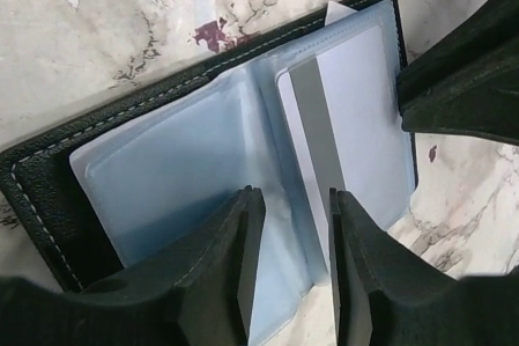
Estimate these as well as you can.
Side offset from my fingertips to the black card holder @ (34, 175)? Roughly is fine.
Left: 0.06 m.
